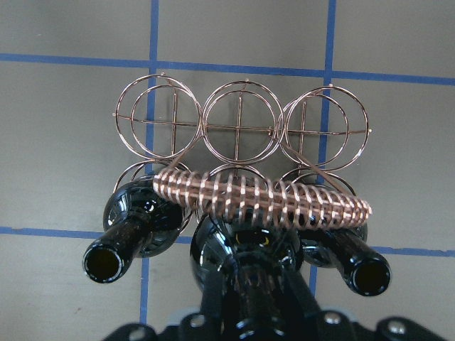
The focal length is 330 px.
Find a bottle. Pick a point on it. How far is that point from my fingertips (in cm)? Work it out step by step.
Where the fingertips would meet: at (254, 291), depth ≈ 16.0 cm
Bottle: at (141, 222), depth ≈ 25.0 cm
Forward = object depth − fingertip depth = 25.0 − 16.0 = 9.0 cm
Right of the fingertips ≈ -8.0 cm
Down from the fingertips ≈ -1.9 cm
Distance = √(forward² + right² + down²) = √(9.0² + (-8.0)² + (-1.9)²) = 12.2 cm
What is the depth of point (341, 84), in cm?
44.4
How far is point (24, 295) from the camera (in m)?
0.469
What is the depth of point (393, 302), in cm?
47.0
